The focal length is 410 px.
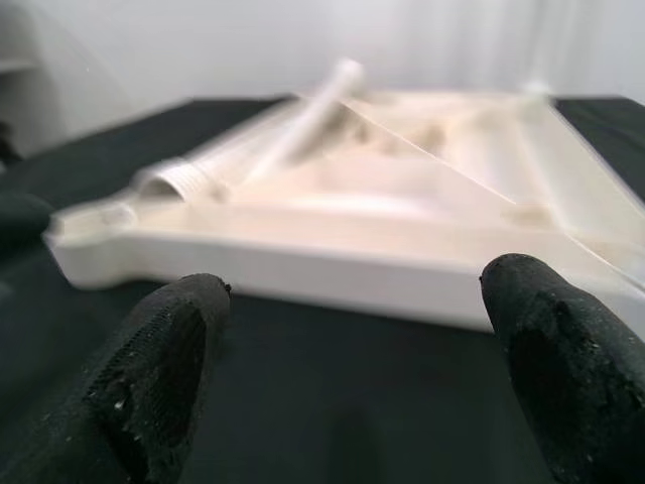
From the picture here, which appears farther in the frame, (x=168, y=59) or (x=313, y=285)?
(x=168, y=59)

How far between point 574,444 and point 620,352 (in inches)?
0.69

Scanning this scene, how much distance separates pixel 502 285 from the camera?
9.0 cm

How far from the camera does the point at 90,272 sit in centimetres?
24.5

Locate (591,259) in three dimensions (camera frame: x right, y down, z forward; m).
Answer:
(0.103, 0.008, 0.157)

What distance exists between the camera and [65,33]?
0.894m

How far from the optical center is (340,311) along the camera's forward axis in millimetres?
215

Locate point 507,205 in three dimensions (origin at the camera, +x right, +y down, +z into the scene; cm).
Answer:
(10.0, -1.8, 22.3)

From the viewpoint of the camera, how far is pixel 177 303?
78 millimetres

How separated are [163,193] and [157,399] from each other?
240 mm

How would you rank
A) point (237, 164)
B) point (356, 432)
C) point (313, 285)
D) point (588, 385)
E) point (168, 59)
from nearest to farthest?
1. point (588, 385)
2. point (356, 432)
3. point (313, 285)
4. point (237, 164)
5. point (168, 59)

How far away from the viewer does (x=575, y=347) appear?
0.065 metres

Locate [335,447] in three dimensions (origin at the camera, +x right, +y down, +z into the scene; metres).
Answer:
(0.004, 0.075, 0.147)

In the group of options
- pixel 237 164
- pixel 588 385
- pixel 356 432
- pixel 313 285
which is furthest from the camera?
pixel 237 164

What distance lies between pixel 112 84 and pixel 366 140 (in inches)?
30.51

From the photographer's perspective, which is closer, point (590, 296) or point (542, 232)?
point (590, 296)

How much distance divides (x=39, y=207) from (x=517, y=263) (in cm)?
23.6

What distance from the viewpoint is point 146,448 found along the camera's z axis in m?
0.064

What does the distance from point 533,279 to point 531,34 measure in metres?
0.745

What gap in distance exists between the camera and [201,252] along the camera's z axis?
0.225 m

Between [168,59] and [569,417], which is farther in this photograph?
[168,59]

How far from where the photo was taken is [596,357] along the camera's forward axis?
62 millimetres
